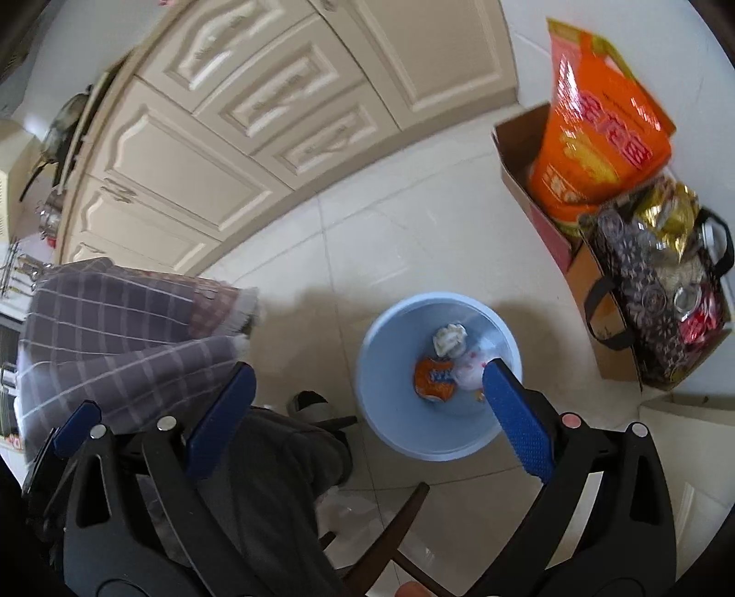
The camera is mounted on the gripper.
The estimated depth of pixel 231,252 from the camera is 114.8 cm.
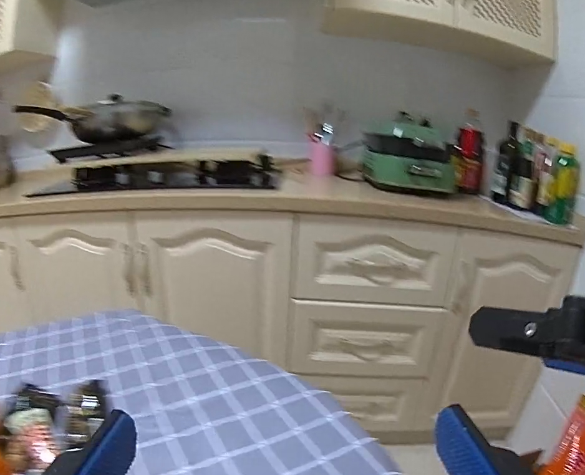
The estimated depth of pixel 131,247 from the camera is 92.3 cm.
